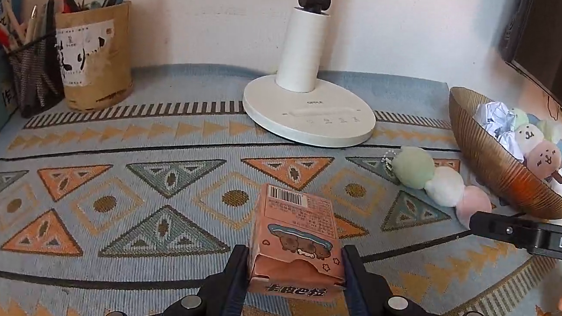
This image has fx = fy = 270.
> Which is nearer to us in this shot, the small pink carton or the brown paper-wrapped pen holder at (94, 37)?
the small pink carton
> Give the depth of the white desk lamp relative to the camera.
28cm
> Determine the physical width of the small pink carton.
4cm
